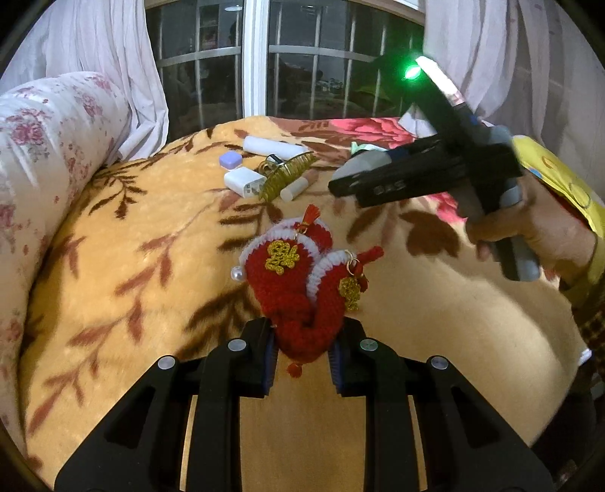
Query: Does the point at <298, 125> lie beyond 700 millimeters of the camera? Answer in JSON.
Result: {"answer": false}
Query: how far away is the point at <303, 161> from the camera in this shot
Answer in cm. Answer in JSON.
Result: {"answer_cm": 30.7}
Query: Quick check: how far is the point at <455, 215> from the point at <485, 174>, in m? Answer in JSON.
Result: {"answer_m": 0.236}
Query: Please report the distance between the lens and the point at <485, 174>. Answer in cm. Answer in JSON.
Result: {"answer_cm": 10.4}
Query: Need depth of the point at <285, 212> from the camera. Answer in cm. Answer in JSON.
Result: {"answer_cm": 26.8}
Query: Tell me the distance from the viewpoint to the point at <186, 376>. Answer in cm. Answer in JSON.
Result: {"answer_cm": 6.6}
